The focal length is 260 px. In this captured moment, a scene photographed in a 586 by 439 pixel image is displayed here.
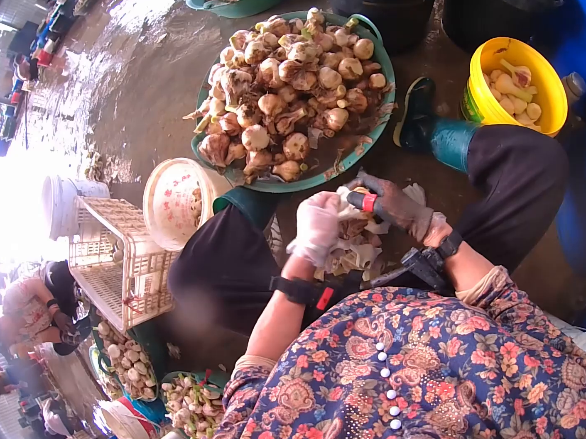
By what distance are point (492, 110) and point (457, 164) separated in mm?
153

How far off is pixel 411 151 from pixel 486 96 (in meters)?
0.288

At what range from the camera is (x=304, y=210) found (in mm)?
403

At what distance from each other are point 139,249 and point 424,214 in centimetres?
76.9

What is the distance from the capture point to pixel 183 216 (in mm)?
817

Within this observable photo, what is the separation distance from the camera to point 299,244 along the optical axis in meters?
0.383

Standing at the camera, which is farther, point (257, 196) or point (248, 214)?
point (257, 196)

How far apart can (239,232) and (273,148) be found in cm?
22.7

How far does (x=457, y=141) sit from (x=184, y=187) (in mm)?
794

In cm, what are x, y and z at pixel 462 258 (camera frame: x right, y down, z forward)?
(23.5, 5.5, 30.0)

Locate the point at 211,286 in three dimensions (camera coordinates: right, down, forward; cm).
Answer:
(-14.6, 11.8, 42.8)

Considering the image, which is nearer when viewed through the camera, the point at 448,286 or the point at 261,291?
the point at 448,286

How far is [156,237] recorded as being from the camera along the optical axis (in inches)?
25.88

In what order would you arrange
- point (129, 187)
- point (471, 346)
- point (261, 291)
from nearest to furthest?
point (471, 346) < point (261, 291) < point (129, 187)

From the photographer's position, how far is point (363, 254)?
0.666 m

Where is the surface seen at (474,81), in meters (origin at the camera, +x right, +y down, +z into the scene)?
(0.384, -0.305, 0.391)

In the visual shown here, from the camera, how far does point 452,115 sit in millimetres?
606

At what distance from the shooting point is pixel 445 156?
0.489m

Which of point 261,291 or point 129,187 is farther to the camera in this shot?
point 129,187

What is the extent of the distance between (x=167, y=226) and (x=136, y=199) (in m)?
0.479

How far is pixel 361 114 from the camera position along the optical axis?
54.9cm

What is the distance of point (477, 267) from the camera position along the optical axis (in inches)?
11.29

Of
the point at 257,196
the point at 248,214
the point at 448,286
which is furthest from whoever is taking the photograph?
the point at 257,196
